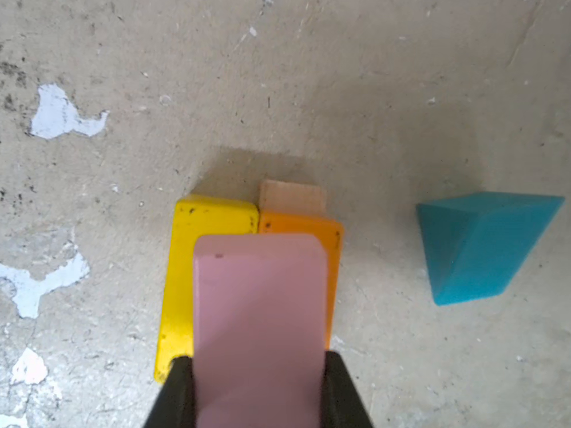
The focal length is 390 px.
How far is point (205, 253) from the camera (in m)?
0.084
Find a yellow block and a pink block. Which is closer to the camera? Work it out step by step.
Yellow block: pixel (201, 216), depth ≈ 13.0 cm
Pink block: pixel (258, 366), depth ≈ 8.2 cm
Depths: 8.2 < 13.0
Answer: pink block
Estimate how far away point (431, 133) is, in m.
0.160
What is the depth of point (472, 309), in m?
0.160
